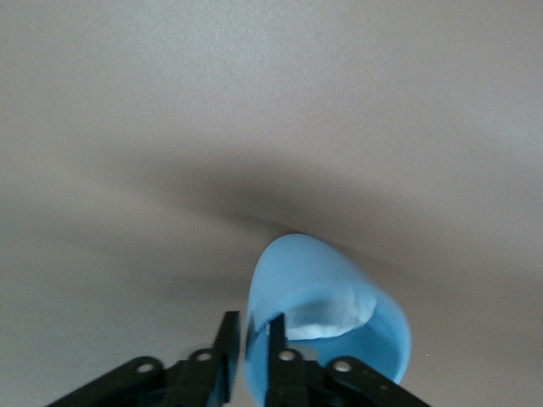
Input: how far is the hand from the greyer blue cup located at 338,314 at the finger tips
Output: Around 6.1 cm.
